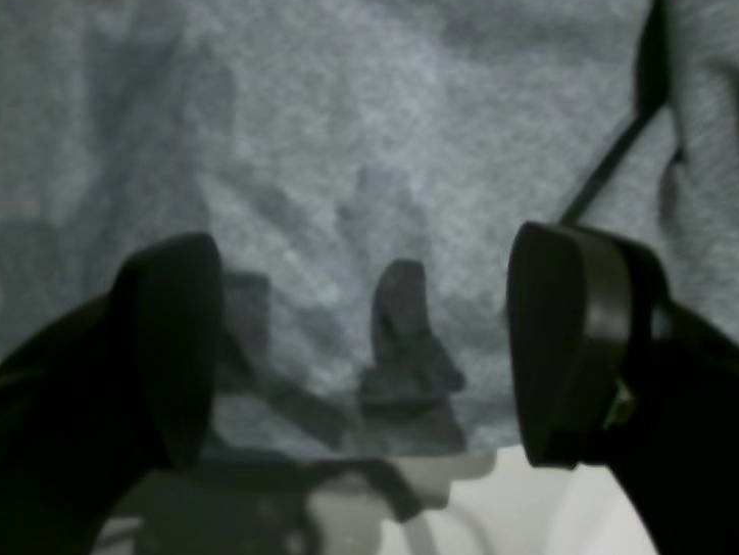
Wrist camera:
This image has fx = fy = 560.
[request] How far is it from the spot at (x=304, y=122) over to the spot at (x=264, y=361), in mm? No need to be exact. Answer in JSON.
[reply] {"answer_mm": 79}
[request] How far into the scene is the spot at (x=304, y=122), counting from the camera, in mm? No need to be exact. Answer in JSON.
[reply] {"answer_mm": 184}
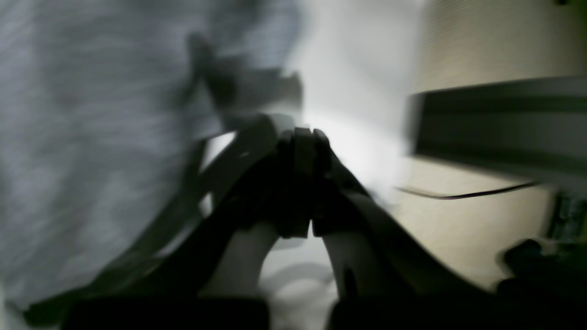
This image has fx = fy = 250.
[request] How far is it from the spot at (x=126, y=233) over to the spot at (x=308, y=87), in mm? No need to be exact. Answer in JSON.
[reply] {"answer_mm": 120}
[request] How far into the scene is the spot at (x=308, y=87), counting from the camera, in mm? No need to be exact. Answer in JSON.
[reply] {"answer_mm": 138}
